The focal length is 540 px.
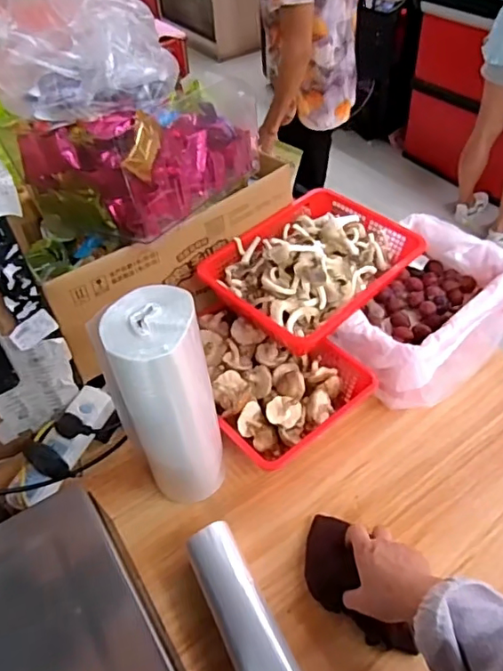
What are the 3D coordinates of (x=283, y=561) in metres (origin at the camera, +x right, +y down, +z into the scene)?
(0.040, 0.278, 0.661)

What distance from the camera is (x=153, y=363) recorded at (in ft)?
1.829

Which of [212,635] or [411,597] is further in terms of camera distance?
[212,635]

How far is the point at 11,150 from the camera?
76.3cm

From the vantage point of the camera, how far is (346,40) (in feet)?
4.993

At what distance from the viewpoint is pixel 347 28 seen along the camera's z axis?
1520 millimetres

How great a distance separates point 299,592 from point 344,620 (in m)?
0.058

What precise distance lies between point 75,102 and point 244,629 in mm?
639

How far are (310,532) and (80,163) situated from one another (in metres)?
0.558

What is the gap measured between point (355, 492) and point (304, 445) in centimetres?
9.5

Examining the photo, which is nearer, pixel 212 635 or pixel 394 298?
pixel 212 635

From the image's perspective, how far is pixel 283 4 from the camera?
1.384 m

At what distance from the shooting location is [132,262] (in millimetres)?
744

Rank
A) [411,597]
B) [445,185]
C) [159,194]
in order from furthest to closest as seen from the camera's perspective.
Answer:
[445,185] → [159,194] → [411,597]

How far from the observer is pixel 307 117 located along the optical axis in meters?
1.586

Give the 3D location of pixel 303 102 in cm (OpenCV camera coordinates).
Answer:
(15.1, -67.5, 156.1)

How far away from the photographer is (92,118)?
66.6cm

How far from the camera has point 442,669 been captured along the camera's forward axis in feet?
1.524

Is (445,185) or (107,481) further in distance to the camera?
(445,185)

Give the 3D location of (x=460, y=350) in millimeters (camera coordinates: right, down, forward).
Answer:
(328, 23, 843)

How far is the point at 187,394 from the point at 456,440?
1.346ft

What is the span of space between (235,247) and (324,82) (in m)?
0.942

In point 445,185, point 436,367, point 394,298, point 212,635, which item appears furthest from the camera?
point 445,185
